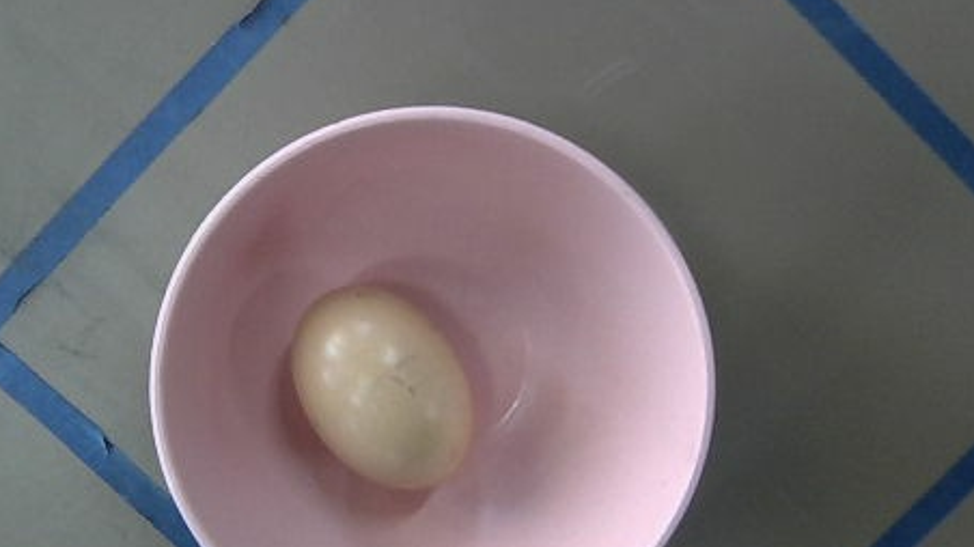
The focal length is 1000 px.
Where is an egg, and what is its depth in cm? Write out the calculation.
Location: (382, 390)
Endpoints: (307, 312), (459, 465)
Span in the image = sqrt((459 - 307)^2 + (465 - 312)^2) = 216 px
True span: about 5.8 cm
Distance from the camera = focal length * true span / span in the image = 1000 * 5.8 / 216 = 26.9 cm
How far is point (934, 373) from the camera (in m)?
0.294
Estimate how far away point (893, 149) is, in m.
0.288
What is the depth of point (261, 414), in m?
0.276
